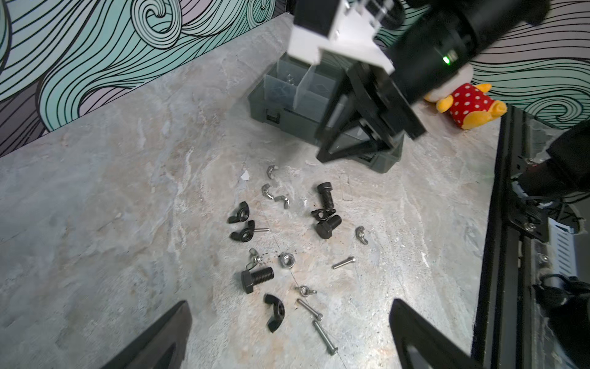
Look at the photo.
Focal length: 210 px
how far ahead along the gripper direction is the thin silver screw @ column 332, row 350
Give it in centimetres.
The thin silver screw @ column 332, row 350 lies ahead of the gripper tips, along the gripper axis, by 7.6 centimetres.
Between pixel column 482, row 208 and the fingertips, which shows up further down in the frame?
The fingertips are further down in the frame.
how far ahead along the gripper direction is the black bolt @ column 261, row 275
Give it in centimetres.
The black bolt @ column 261, row 275 lies ahead of the gripper tips, along the gripper axis, by 13.1 centimetres.
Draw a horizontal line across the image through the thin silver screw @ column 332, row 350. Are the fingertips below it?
No.
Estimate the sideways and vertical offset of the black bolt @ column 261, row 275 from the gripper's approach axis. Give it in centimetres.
The in-plane displacement from the gripper axis to the black bolt @ column 261, row 275 amounts to 3.9 centimetres left and 13.1 centimetres down.
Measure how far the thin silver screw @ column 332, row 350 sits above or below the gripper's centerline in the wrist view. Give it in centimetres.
The tool-frame vertical offset from the gripper line to the thin silver screw @ column 332, row 350 comes out to 18.5 centimetres down.
